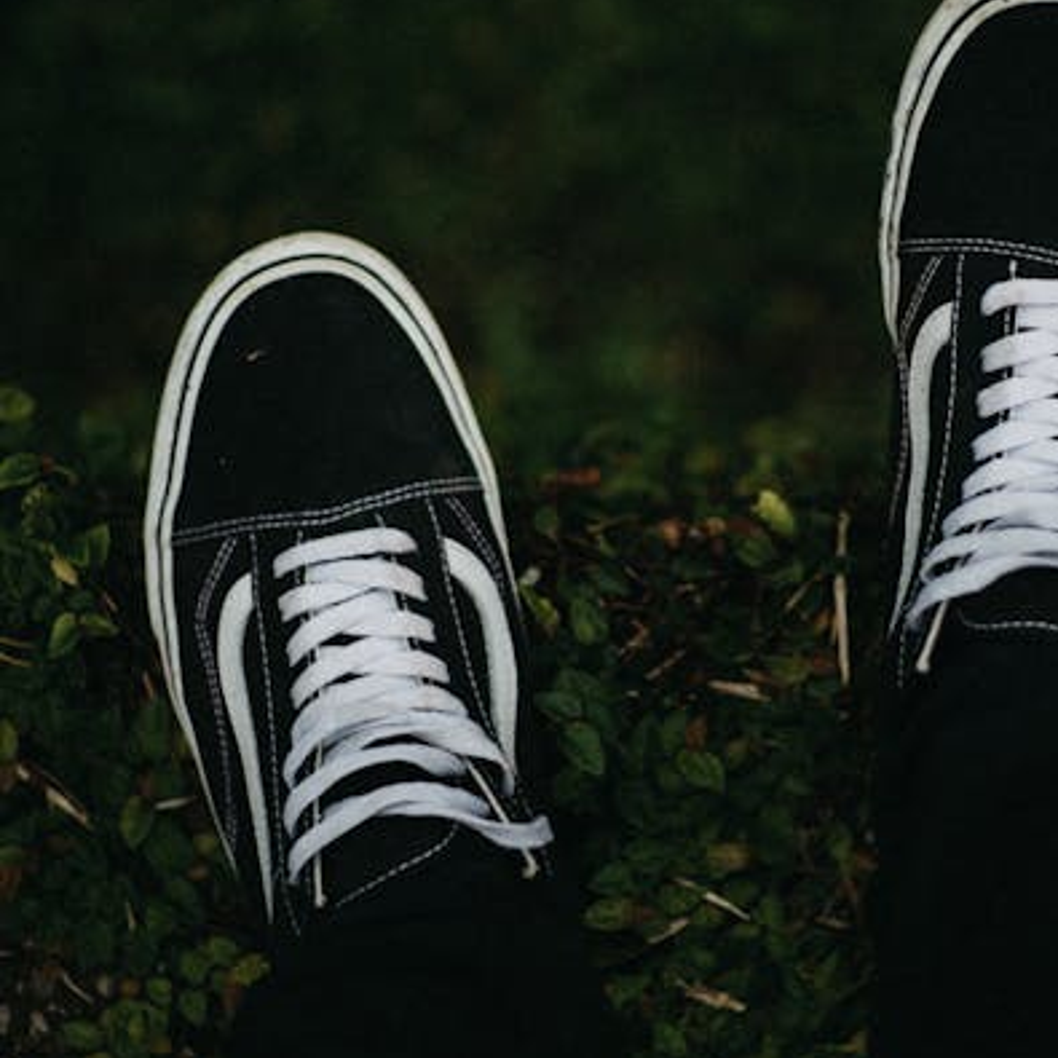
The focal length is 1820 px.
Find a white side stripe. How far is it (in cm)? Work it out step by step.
Location: (245, 719)
Edge pixels: (231, 587), (271, 917)
Apparent size = √((271 - 231)² + (917 - 587)²) = 332 px
Physical size ≈ 9.7 cm
Distance from the camera = focal length · physical size / apparent size = 1820 · 9.7 / 332 = 53.2 cm
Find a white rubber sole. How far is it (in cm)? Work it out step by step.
Location: (194, 370)
Edge pixels: (145, 590), (381, 258)
Apparent size = √((381 - 145)² + (590 - 258)²) = 407 px
Physical size ≈ 12.6 cm
Distance from the camera = focal length · physical size / apparent size = 1820 · 12.6 / 407 = 56.3 cm
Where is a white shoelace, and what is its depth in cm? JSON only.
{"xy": [1048, 456], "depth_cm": 51.8}
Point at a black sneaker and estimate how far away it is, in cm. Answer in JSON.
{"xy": [1053, 322], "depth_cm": 53.2}
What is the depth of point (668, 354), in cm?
63.3
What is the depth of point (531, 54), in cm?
62.8
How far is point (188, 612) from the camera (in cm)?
53.0
